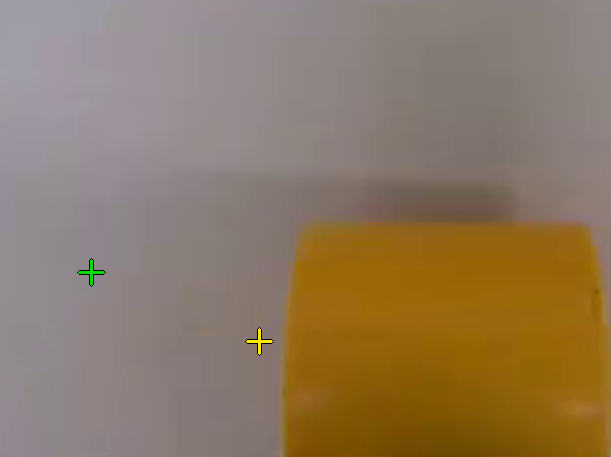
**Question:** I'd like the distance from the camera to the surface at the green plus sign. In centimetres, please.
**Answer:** 11.1

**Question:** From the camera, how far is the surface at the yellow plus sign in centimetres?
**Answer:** 10.8

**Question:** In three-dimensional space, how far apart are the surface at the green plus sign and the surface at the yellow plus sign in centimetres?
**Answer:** 2.5

